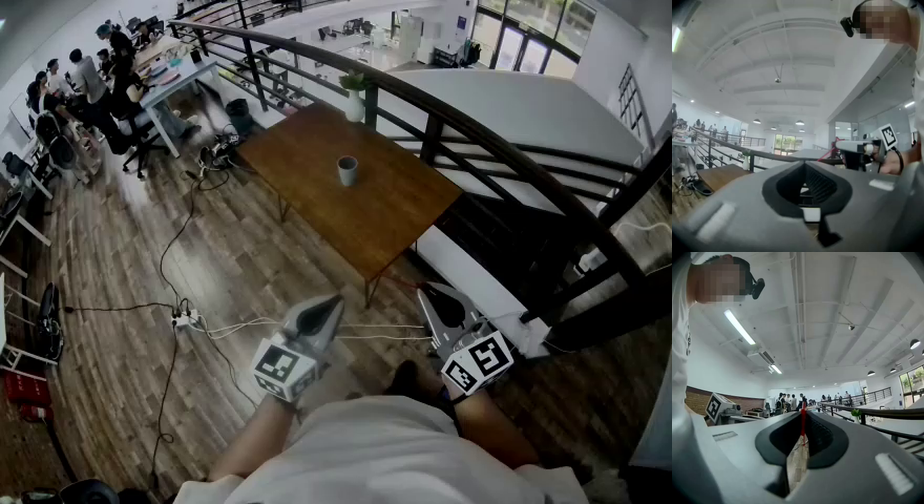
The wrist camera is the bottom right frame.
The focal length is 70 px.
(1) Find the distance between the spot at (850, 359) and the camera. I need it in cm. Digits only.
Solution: 455.7
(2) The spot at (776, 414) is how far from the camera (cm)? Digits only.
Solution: 351.6
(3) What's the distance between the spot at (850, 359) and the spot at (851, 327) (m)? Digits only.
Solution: 3.917
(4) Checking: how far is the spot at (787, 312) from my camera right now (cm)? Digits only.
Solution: 172.8
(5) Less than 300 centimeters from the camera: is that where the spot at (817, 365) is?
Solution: No.
